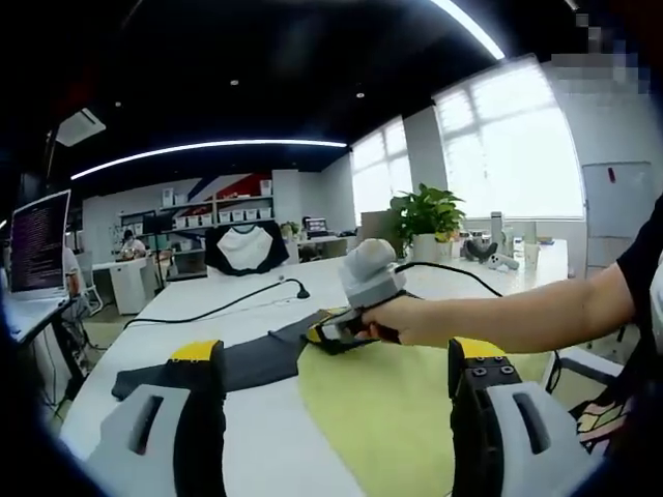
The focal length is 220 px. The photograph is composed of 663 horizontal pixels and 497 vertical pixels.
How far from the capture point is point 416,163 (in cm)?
287.7

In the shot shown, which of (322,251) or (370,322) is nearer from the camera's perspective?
(370,322)

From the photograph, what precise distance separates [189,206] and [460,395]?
18.461ft

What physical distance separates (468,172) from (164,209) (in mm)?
5889

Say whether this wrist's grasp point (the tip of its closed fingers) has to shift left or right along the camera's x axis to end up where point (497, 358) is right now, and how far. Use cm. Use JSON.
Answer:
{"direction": "right", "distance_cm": 7.6}

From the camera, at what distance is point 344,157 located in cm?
469.7

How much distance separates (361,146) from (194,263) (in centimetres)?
445.8

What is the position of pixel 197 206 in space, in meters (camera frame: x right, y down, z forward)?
(-3.389, -0.934, 4.354)

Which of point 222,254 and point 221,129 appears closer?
point 222,254

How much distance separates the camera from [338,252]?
357.2 centimetres

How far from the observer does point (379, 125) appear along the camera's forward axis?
3.48 meters

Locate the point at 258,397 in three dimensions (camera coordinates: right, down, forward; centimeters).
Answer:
(-10.1, 18.9, 21.0)

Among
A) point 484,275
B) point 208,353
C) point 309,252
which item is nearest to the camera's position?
point 208,353

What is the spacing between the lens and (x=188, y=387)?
55 mm

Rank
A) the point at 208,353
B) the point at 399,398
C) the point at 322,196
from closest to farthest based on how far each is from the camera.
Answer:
the point at 208,353 → the point at 399,398 → the point at 322,196

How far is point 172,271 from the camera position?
361.8cm

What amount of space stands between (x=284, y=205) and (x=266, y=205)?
443 mm

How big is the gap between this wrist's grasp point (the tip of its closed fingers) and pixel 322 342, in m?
0.20

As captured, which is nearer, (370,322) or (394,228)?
(370,322)

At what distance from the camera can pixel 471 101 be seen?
186.3 centimetres

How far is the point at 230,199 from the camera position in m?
4.62

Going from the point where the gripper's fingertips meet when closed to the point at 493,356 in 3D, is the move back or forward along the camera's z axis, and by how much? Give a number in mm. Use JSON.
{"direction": "back", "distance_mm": 51}

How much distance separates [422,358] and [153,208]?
5.85m

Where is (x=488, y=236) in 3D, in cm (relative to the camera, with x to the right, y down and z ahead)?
(76.9, -4.7, 93.1)

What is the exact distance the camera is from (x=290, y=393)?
22.1cm

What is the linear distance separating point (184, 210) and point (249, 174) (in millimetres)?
1871

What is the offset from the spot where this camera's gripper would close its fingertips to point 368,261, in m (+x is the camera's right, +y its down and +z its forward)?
(0.036, -0.032, 0.123)
